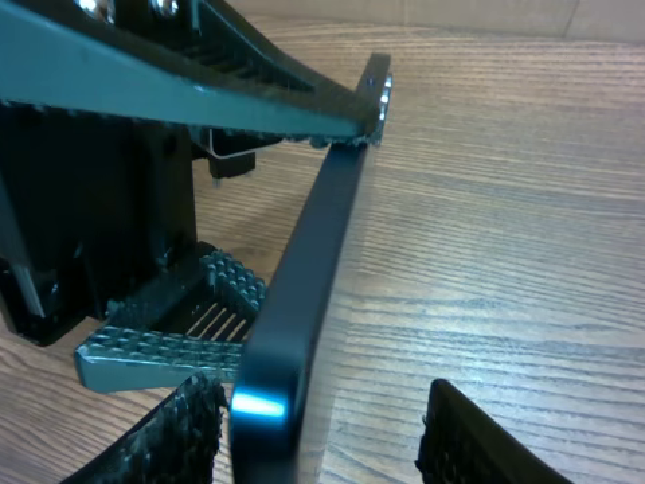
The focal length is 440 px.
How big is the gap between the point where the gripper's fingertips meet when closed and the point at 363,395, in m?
0.21

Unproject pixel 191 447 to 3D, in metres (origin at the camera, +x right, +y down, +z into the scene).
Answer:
(-0.023, 0.036, 0.076)

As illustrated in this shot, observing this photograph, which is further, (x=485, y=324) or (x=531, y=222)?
(x=531, y=222)

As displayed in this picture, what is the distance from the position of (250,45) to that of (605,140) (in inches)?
13.27

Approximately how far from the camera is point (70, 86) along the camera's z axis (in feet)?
0.26

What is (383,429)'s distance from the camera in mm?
281

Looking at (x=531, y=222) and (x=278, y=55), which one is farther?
(x=531, y=222)

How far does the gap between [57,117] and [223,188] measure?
27.6cm

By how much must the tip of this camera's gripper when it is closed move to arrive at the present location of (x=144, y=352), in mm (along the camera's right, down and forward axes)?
(-55, 0, 39)

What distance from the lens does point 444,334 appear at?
0.30m

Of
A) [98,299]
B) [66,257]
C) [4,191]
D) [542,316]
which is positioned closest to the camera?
[4,191]

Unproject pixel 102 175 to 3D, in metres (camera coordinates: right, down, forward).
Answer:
(-0.064, -0.019, 0.127)

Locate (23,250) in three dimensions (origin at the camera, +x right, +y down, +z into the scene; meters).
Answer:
(-0.074, 0.002, 0.108)

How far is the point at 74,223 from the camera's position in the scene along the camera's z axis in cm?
12.1

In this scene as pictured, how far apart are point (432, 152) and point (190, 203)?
244mm

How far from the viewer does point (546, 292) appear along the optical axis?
299 mm

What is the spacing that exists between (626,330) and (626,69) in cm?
22.6

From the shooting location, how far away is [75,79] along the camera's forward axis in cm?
7.9

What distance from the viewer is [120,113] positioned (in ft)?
0.27

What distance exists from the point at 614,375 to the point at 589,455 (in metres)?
0.05

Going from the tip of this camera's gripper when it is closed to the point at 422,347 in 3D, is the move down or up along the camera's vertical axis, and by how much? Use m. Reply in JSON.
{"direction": "down", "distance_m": 0.038}

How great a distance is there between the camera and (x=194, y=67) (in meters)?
0.08

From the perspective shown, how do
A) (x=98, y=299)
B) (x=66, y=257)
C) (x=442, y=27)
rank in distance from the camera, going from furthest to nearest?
(x=442, y=27)
(x=98, y=299)
(x=66, y=257)

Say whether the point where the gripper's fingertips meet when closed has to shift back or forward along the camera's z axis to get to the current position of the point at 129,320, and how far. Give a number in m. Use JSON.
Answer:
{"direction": "forward", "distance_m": 0.049}

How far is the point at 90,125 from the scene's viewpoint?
0.379ft

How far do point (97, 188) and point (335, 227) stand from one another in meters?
0.08

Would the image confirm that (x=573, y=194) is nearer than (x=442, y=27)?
Yes
